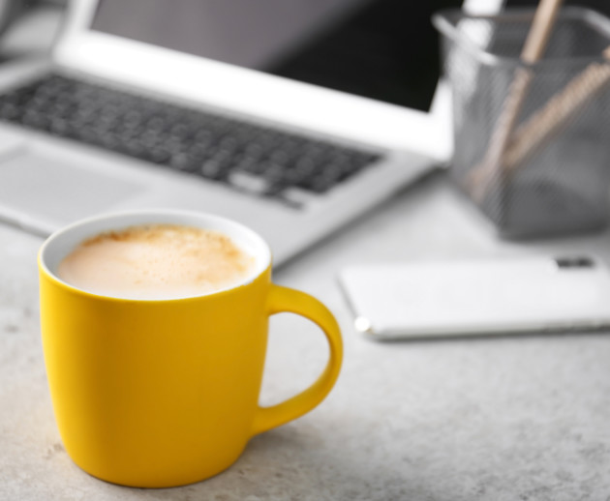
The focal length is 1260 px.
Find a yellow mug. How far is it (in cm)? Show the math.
Location: (166, 365)
Opposite edges: (46, 370), (340, 353)
Size in pixels = sqrt((340 - 46)^2 + (370 - 353)^2) = 294 px
True size: about 10.7 cm
Distance = focal length * true size / size in pixels = 1260 * 10.7 / 294 = 45.9 cm
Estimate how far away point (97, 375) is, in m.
0.449
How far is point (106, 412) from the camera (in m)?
0.454
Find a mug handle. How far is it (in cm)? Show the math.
Location: (328, 374)
Opposite edges: (291, 419), (311, 297)
Size in pixels = sqrt((311 - 291)^2 + (419 - 297)^2) = 124 px
True size: about 4.7 cm
Distance = focal length * true size / size in pixels = 1260 * 4.7 / 124 = 47.8 cm
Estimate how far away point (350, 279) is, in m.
0.625
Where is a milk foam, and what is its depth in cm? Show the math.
Location: (156, 263)
Opposite edges: (59, 265), (255, 259)
Size in pixels = sqrt((255 - 59)^2 + (265 - 259)^2) = 196 px
True size: about 7.4 cm
Distance = focal length * true size / size in pixels = 1260 * 7.4 / 196 = 47.6 cm
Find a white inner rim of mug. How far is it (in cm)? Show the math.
Location: (151, 218)
Opposite edges: (43, 245), (263, 241)
Size in pixels = sqrt((263 - 43)^2 + (245 - 241)^2) = 220 px
True size: about 8.6 cm
Distance = focal length * true size / size in pixels = 1260 * 8.6 / 220 = 49.3 cm
